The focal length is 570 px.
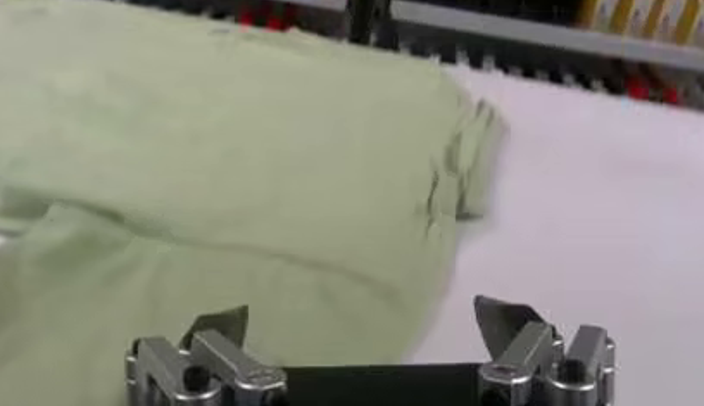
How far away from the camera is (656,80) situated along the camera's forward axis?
4.717 ft

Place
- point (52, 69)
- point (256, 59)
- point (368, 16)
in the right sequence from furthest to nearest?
point (368, 16) > point (256, 59) > point (52, 69)

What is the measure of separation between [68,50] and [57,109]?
13.9 centimetres

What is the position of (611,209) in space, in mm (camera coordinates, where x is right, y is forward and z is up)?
(189, 415, -5)

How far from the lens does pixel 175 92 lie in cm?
48.6

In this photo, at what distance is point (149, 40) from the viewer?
0.592 metres

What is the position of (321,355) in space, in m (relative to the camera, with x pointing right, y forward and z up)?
(-0.014, 0.258, -0.068)

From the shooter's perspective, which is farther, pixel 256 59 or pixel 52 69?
pixel 256 59

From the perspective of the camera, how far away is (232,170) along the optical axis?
1.265 ft

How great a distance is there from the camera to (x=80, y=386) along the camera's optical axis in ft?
0.732

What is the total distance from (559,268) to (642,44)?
112.2 cm

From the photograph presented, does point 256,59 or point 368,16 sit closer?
point 256,59

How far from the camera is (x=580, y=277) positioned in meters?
0.338

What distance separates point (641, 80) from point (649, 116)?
92.6 cm

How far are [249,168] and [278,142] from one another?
48mm

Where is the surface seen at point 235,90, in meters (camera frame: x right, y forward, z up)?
(-0.104, 0.509, 0.100)

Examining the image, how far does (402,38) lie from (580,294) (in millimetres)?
1339

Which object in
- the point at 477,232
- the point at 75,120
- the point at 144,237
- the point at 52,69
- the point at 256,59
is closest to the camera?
the point at 144,237

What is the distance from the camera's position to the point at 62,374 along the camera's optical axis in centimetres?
22.6

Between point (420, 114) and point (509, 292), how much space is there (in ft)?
0.790

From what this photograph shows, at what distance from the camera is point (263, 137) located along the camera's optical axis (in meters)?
0.437

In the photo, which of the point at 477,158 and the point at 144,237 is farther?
the point at 477,158

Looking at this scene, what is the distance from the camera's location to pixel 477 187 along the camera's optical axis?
0.413 metres
